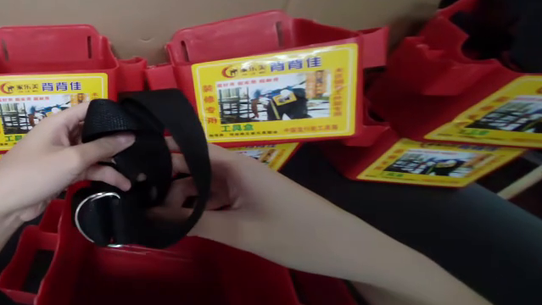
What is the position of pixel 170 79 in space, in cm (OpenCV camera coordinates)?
(-7.7, -8.9, 26.1)

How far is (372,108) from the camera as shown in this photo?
479 millimetres

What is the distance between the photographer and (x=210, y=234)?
161 mm

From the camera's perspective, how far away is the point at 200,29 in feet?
1.071

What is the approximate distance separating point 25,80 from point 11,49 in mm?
110

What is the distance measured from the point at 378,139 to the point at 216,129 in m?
0.243

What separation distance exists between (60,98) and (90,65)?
0.115 metres

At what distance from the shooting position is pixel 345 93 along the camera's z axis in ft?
0.995

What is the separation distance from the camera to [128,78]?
9.86 inches

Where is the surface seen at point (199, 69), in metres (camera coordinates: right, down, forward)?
(-0.048, -0.095, 0.252)

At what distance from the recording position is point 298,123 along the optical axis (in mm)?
307

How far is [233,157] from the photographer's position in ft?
0.572

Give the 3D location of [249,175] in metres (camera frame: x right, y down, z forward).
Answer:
(-0.009, 0.016, 0.168)

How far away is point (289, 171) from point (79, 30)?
44.8cm

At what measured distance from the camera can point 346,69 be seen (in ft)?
0.954

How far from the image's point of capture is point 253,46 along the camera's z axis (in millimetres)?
354
